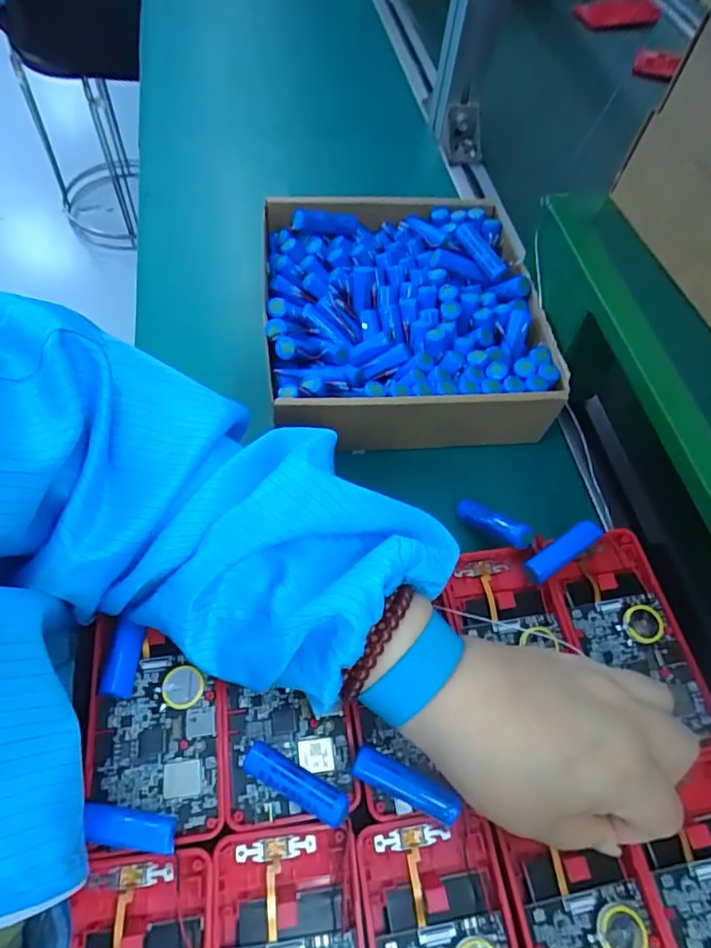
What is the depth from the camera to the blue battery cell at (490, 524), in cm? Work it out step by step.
Edges: (456, 508), (533, 543)
Real span parallel to the image plane: about 5.1 cm
Span in the image = sqrt((533 - 456)^2 + (543 - 508)^2) = 85 px
Focal length: about 560 px
Distance = focal length * real span / span in the image = 560 * 5.1 / 85 = 33.6 cm
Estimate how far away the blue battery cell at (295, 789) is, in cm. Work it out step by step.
Edges: (245, 753), (347, 817)
Real span parallel to the image plane: about 5.5 cm
Span in the image = sqrt((347 - 245)^2 + (817 - 753)^2) = 120 px
Distance = focal length * real span / span in the image = 560 * 5.5 / 120 = 25.7 cm
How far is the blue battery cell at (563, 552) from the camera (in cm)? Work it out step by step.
Edges: (528, 576), (598, 525)
Real span parallel to the image plane: about 5.0 cm
Span in the image = sqrt((598 - 528)^2 + (576 - 525)^2) = 87 px
Distance = focal length * real span / span in the image = 560 * 5.0 / 87 = 32.2 cm
